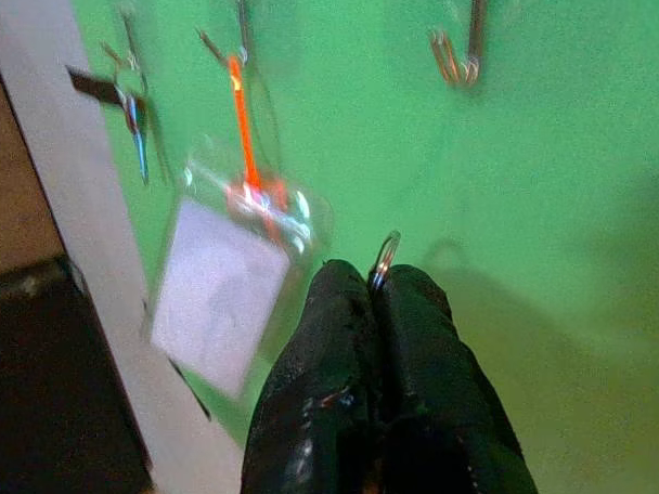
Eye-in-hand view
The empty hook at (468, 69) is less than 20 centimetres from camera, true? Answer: yes
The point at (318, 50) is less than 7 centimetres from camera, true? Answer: no
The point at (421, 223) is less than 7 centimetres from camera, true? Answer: no
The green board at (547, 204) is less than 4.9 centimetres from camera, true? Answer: no
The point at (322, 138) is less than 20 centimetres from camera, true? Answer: yes
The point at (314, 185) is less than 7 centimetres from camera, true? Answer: no
